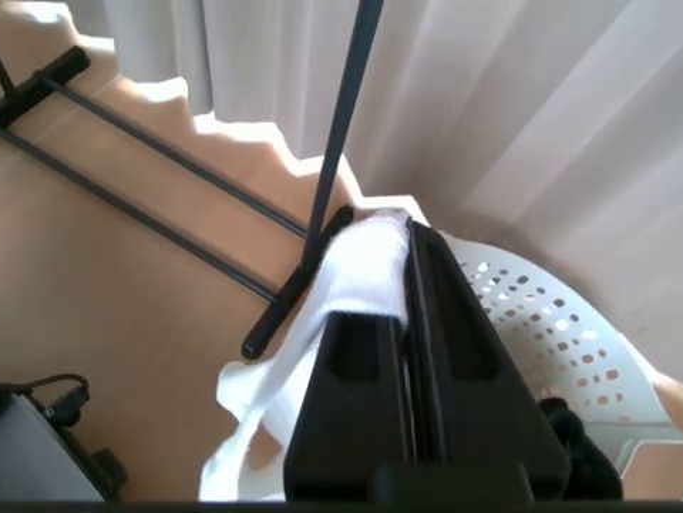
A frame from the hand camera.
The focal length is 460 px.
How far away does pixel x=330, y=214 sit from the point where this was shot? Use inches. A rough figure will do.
Roughly 43 inches.

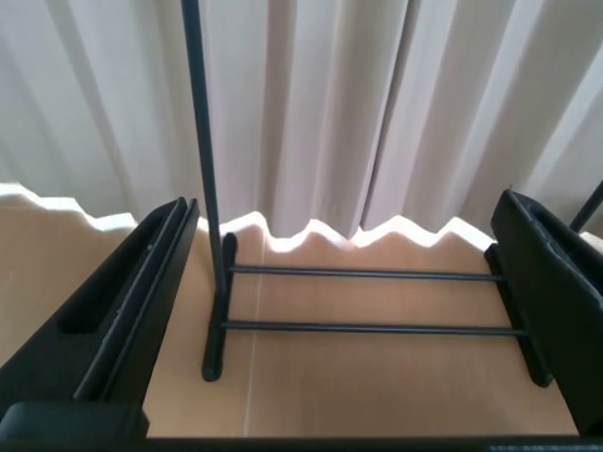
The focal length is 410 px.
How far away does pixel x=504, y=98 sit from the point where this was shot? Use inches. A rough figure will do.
Roughly 36 inches.

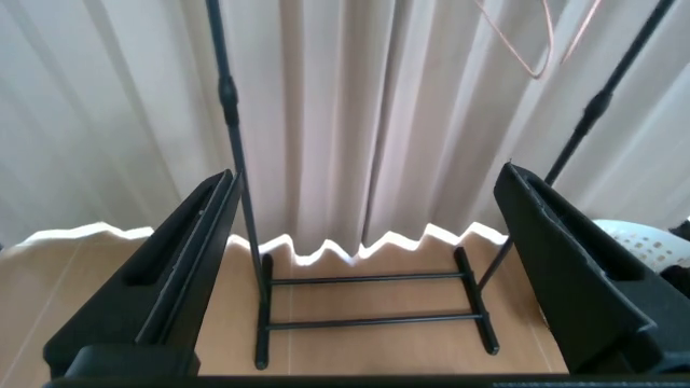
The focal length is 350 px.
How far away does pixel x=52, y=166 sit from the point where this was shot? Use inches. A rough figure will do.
Roughly 43 inches.

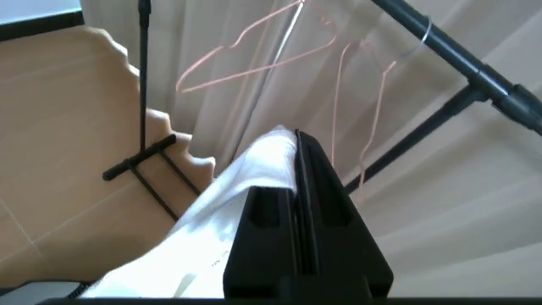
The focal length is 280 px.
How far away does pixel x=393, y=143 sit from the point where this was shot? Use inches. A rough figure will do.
Roughly 27 inches.

